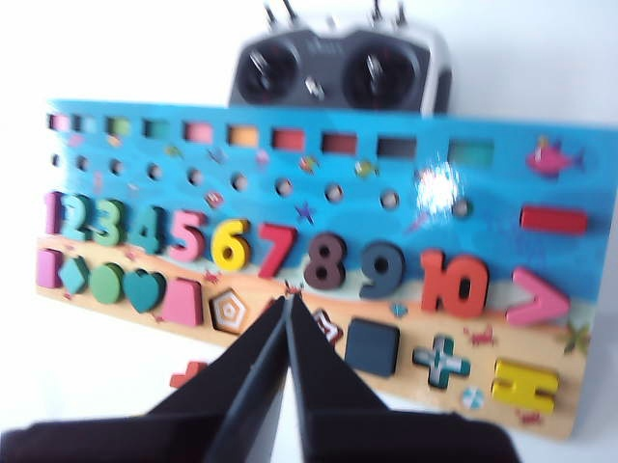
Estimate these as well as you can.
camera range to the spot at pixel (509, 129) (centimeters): 25.4
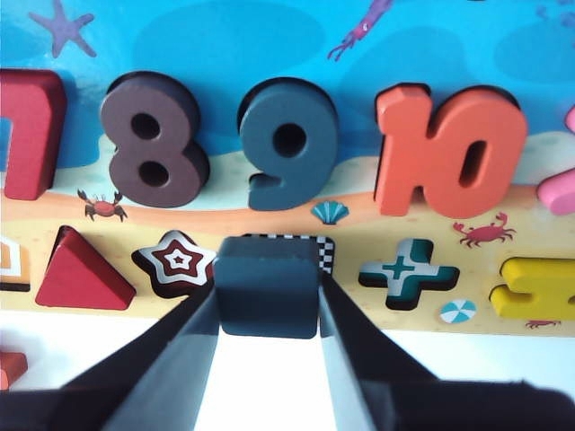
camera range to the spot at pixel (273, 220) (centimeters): 13.5
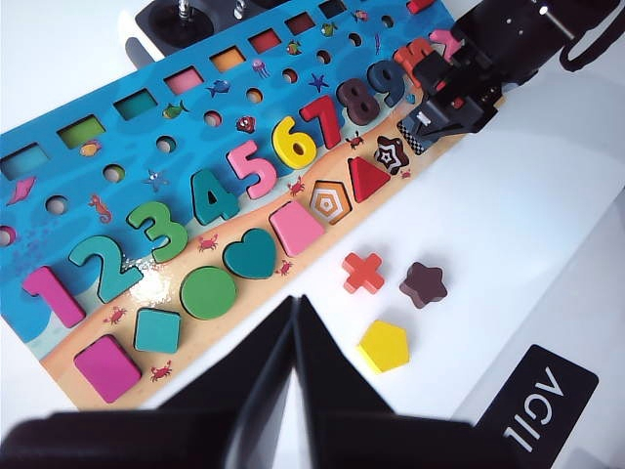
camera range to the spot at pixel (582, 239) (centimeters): 39.3
